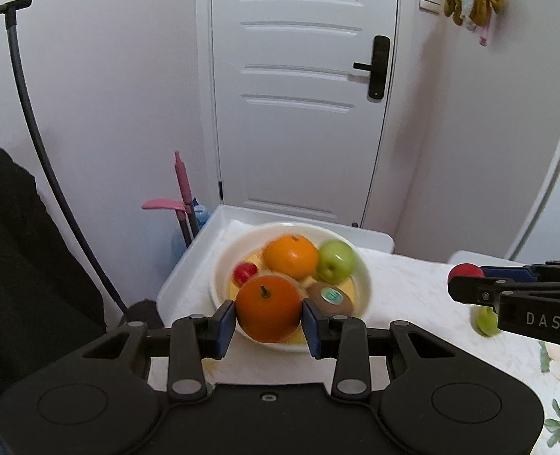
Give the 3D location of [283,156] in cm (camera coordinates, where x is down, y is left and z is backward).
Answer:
(-33.3, -1.6, -129.0)

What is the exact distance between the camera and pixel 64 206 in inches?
14.75

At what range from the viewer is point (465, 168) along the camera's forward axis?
0.666 m

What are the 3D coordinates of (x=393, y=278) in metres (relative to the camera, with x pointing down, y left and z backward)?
(0.071, -0.162, -0.372)

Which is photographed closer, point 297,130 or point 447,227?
point 447,227

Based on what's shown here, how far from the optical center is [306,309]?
129 millimetres

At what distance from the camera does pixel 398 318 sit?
0.318m

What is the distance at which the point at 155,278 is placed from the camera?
1.074 m

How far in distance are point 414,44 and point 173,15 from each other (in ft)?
3.035

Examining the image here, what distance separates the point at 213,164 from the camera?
4.523 feet

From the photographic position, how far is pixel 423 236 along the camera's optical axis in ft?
3.191

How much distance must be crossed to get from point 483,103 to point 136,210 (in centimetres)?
113.7

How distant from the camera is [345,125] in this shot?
1.127 meters

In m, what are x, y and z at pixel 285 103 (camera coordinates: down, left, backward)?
(-0.537, -0.027, -1.129)

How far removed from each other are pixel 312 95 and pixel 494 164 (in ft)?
2.590

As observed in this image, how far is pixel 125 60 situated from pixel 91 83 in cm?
16.2

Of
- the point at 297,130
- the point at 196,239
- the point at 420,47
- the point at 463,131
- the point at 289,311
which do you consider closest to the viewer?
the point at 289,311

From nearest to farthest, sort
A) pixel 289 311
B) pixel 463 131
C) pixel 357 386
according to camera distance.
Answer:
pixel 357 386
pixel 289 311
pixel 463 131

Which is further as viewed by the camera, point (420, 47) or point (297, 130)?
point (297, 130)

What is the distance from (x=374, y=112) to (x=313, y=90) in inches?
10.46

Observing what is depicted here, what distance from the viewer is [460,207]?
686 millimetres

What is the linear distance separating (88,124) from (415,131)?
1.201 m

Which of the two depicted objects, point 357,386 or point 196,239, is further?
point 196,239
